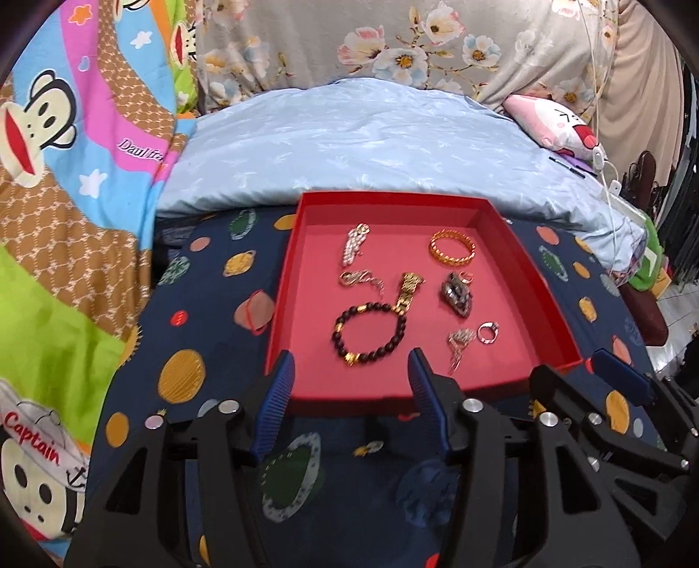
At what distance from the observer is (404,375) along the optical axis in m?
0.204

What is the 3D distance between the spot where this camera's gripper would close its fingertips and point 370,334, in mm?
101

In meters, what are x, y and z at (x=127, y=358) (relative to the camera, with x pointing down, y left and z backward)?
(0.078, 0.230, -0.199)

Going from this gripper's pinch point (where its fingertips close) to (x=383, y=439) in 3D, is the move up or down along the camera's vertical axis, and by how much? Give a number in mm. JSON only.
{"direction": "down", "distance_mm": 77}

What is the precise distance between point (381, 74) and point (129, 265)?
1059 mm

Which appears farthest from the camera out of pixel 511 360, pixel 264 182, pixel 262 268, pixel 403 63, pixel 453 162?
pixel 403 63

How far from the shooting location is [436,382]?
0.089 meters

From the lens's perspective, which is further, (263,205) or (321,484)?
(263,205)

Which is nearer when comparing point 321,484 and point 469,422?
point 469,422

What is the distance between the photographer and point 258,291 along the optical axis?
26.3 centimetres

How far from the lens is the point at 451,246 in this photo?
313 millimetres

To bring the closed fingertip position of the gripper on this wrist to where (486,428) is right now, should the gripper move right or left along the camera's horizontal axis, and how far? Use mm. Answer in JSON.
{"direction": "right", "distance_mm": 39}

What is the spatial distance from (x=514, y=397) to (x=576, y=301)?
0.182m

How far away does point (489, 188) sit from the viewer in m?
0.365

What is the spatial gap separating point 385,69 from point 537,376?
44.32 inches

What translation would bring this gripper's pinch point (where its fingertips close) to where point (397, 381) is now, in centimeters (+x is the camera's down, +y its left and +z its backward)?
(4.2, -3.8, -7.0)

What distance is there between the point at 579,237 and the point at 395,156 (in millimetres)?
384

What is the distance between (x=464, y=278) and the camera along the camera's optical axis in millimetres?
275

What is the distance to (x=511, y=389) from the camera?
0.533 ft

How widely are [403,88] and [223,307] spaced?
40.53 inches

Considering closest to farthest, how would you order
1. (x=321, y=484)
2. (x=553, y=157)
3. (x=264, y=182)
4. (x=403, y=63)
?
1. (x=321, y=484)
2. (x=264, y=182)
3. (x=553, y=157)
4. (x=403, y=63)

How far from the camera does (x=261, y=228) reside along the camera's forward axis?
33.8cm

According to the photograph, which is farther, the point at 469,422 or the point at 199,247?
the point at 199,247

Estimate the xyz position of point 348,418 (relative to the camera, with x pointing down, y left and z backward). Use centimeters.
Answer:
(9.9, 0.1, -18.1)

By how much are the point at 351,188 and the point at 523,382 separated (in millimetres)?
302

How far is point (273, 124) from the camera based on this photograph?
1.846 ft

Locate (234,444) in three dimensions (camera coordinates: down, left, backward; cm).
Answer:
(4.6, 3.3, -6.2)
